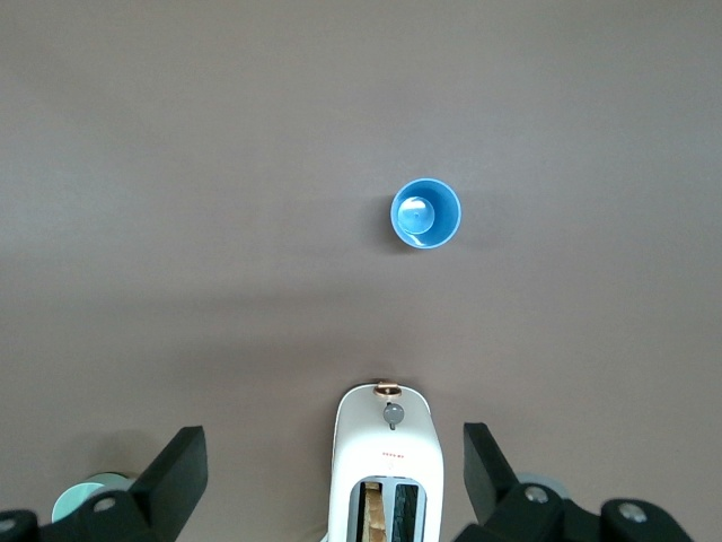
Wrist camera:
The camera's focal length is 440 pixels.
From the viewpoint of this shot, is point (413,499) under 30 centimeters away? True or false?
Answer:
false
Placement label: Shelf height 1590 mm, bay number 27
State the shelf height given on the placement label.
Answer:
The label gives a shelf height of 1590 mm.
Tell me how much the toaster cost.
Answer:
I can't tell what the toaster cost from a photo.
Point (375,219) from point (619,426), distance?
Answer:
48.5 centimeters
Please compute the straight-line distance between point (687,145) and the toaster located at (384,463).
Answer:
59.9 centimeters
Relative to the camera, is the toaster located at (384,463) nearer than point (170,330)? True or false?
Answer:
true
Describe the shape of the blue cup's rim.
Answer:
The blue cup's rim is round.
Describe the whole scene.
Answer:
A blue cup stands on a plain greyish surface, with a white toaster holding bread below it at the bottom of the view. Two black gripper fingers reach in from the lower corners, and a pale green rounded object is partly hidden behind the left one.
